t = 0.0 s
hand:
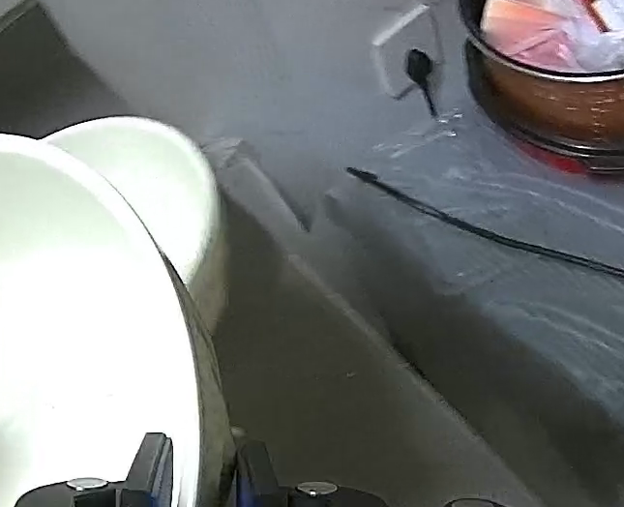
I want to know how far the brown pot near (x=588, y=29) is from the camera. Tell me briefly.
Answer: 524 mm.
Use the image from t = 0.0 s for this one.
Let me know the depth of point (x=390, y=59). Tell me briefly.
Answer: Estimated at 759 mm.
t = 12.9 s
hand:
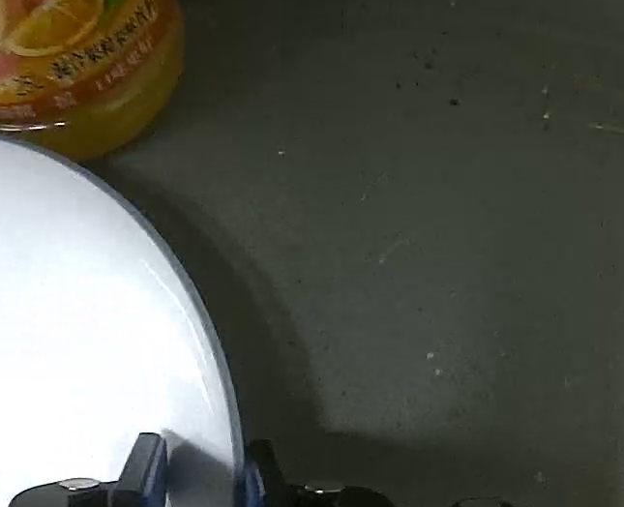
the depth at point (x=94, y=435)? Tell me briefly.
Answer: Looks like 154 mm.
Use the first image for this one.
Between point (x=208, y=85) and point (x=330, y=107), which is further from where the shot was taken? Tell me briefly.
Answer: Probably point (x=330, y=107).
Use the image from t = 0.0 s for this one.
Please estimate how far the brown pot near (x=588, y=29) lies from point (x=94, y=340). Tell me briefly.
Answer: Approximately 491 mm.
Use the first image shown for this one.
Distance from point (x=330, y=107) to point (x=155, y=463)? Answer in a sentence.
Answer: They're about 667 mm apart.
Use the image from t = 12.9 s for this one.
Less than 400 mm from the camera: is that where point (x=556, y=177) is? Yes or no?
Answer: Yes.
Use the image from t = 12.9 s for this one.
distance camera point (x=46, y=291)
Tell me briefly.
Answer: About 159 mm.
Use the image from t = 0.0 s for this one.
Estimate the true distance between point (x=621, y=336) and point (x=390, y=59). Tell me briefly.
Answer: Looks like 397 mm.
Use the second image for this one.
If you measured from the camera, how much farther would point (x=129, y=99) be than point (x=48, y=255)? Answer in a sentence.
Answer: Point (x=129, y=99) is farther by 40 mm.
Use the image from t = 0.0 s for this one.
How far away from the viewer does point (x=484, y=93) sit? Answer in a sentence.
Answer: It's about 613 mm away.
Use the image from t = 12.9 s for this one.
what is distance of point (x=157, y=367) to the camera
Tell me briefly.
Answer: 147 mm from the camera.
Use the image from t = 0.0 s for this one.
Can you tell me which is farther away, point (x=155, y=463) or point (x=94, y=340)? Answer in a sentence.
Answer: The more distant is point (x=94, y=340).
